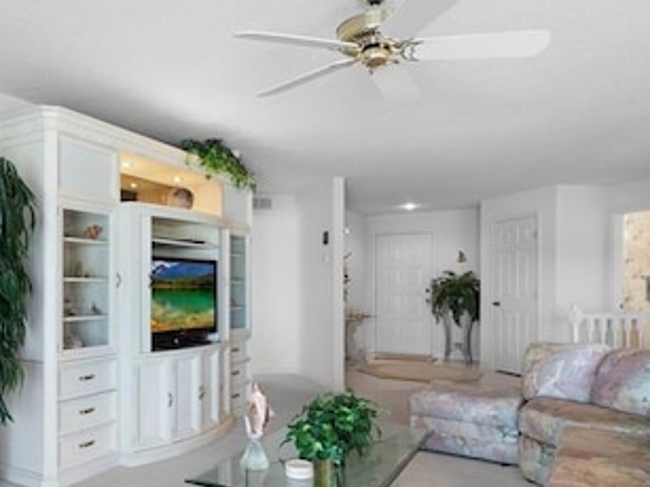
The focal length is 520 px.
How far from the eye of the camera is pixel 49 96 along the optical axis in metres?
2.99

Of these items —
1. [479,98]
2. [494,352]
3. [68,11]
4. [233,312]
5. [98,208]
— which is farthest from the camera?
[494,352]

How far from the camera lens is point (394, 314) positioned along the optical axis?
9.15 meters

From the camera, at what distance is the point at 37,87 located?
284 cm

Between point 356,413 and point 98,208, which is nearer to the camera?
point 356,413

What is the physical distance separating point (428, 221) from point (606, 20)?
6384 mm

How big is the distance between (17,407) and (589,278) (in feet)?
21.2

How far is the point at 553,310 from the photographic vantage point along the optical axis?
6.97 meters

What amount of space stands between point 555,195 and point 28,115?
597 centimetres

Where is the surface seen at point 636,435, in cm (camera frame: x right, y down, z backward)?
(145, 97, -299)

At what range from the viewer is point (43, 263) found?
2.67 metres

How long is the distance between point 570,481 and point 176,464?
2.18m

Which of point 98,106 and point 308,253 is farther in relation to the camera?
point 308,253

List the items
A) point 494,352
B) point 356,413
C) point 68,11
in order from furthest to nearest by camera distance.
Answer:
point 494,352 > point 356,413 > point 68,11

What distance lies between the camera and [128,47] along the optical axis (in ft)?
8.06

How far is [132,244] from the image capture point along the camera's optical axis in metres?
3.22

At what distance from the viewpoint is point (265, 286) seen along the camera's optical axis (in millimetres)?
6750

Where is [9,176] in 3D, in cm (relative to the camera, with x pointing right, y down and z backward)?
(-159, -35, -234)

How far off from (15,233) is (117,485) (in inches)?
61.9

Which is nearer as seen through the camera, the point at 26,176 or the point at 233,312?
the point at 26,176

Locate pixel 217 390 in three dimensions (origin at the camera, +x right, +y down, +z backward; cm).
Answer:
(-86, 116, -393)

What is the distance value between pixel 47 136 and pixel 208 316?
6.02 feet

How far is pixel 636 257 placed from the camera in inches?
332
